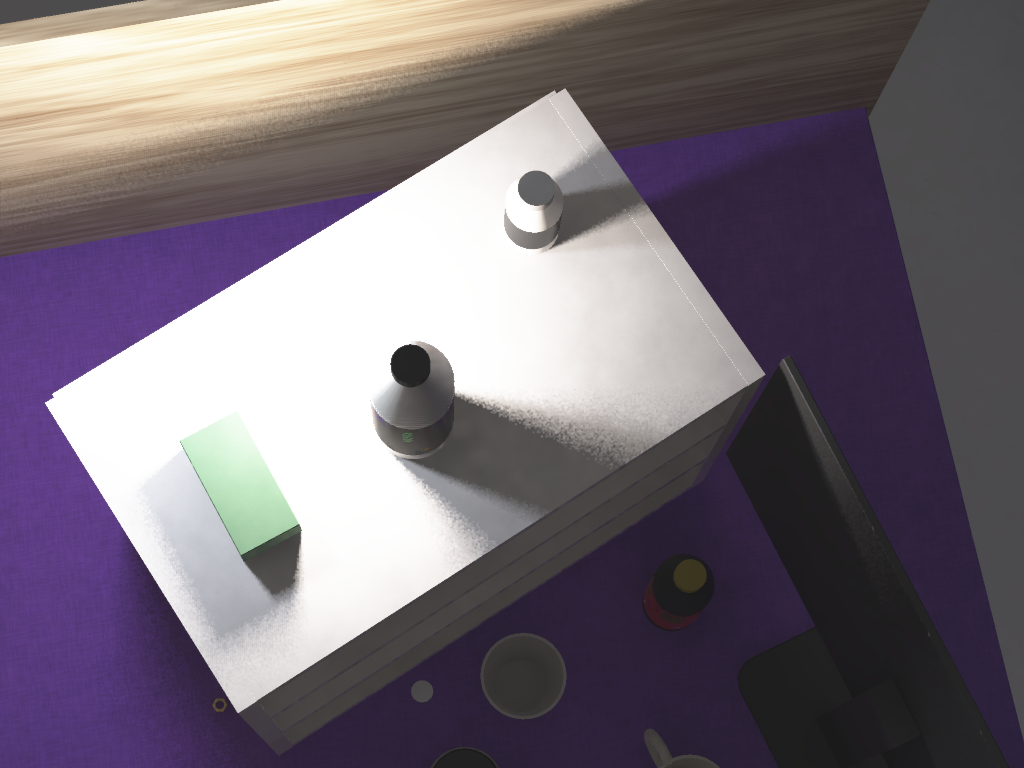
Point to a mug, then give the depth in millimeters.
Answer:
[665,756], 2064 millimeters

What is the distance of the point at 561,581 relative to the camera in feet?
7.208

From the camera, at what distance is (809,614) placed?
210.6cm

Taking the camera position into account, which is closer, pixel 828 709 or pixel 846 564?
pixel 846 564

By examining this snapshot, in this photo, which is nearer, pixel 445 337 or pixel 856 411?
pixel 445 337

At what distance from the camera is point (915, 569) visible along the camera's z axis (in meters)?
2.212

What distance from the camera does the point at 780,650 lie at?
7.142 ft

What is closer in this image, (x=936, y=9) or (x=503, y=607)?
(x=503, y=607)

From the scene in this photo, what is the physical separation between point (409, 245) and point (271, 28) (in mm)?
223

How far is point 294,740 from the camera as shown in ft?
6.997

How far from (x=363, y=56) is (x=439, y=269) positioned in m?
0.245

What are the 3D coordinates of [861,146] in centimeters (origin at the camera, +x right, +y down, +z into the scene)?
(37.7, -25.6, 232.3)

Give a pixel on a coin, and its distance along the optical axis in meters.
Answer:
[422,691], 2.163 meters

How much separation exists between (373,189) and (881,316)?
55.4cm

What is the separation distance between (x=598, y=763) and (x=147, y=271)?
0.693 m

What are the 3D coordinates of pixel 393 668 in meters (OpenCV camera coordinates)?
(-0.118, 0.284, 2.153)

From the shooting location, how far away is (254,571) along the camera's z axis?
1.743 meters

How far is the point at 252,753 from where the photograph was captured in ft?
7.038

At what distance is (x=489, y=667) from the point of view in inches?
83.03
